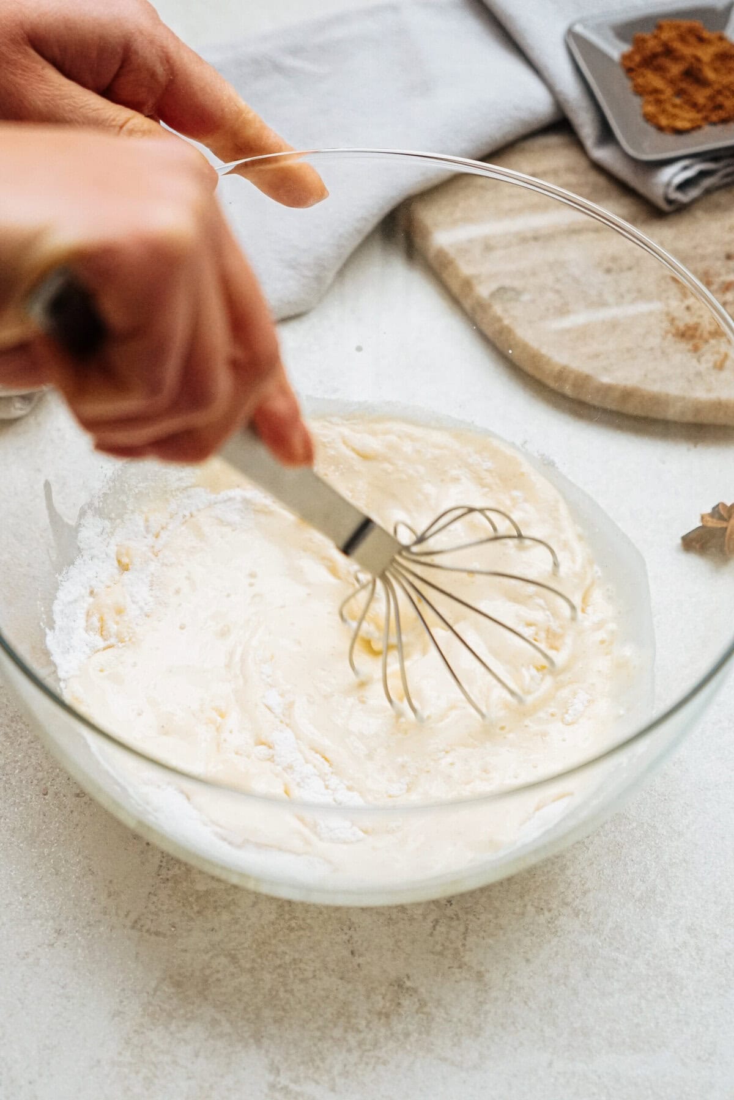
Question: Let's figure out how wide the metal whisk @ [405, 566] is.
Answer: Measured across, the metal whisk @ [405, 566] comes to 6.3 centimetres.

